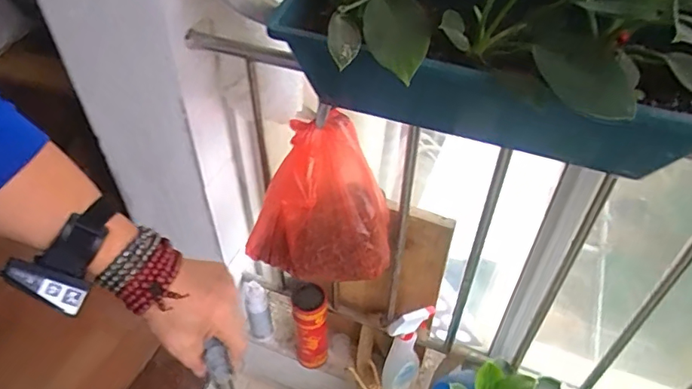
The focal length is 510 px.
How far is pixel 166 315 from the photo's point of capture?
460mm

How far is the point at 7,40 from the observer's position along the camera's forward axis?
1.140 m

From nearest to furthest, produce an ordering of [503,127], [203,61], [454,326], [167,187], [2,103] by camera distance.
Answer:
[2,103] < [503,127] < [203,61] < [167,187] < [454,326]

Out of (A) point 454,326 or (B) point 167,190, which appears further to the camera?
(A) point 454,326

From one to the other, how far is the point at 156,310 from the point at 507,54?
1.426ft

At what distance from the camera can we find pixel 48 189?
42.2 centimetres

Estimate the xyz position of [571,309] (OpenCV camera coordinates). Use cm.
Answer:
(56.7, 29.1, 130.4)

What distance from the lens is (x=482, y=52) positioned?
574mm

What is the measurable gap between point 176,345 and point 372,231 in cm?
43.5

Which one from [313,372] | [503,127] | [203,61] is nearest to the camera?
[503,127]

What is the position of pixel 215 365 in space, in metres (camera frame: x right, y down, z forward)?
(-0.133, 0.174, 0.507)

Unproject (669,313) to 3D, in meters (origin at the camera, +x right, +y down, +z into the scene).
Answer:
(0.663, 0.245, 1.072)

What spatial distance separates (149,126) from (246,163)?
0.749 ft

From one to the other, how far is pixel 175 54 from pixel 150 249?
42.1cm

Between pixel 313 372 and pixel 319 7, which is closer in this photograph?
pixel 319 7

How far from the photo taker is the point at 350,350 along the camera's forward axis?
1291 millimetres

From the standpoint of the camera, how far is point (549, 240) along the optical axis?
954mm

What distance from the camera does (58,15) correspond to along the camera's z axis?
2.645 feet

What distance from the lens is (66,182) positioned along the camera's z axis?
0.435 m

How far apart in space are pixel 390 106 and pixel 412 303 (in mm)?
587

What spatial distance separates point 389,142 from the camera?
1.099 metres

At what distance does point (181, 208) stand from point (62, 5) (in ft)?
1.387

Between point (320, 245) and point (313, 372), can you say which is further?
point (313, 372)
